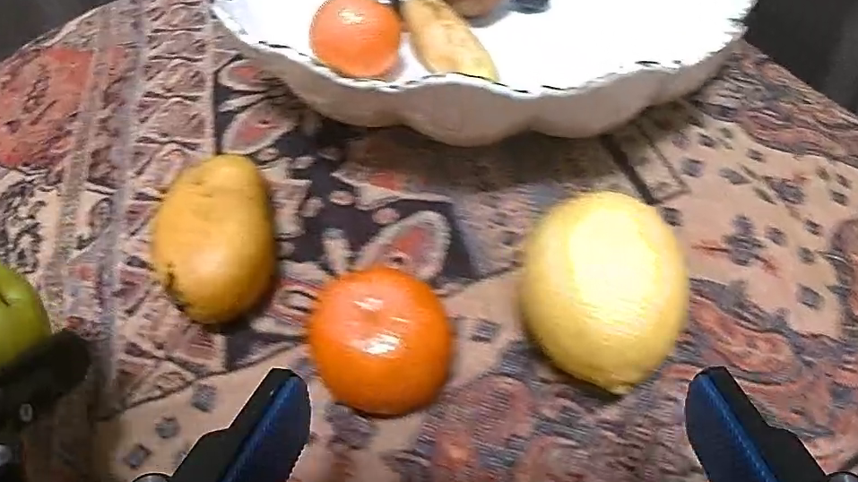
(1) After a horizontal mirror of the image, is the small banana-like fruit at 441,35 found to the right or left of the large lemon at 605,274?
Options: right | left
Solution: right
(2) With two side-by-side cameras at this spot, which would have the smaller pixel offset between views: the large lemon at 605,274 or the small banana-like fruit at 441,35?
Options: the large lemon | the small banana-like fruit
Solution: the small banana-like fruit
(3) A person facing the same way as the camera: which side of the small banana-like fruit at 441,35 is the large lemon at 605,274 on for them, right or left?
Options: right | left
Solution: right
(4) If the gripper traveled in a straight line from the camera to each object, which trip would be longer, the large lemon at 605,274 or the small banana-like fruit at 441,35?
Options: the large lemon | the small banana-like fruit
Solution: the small banana-like fruit
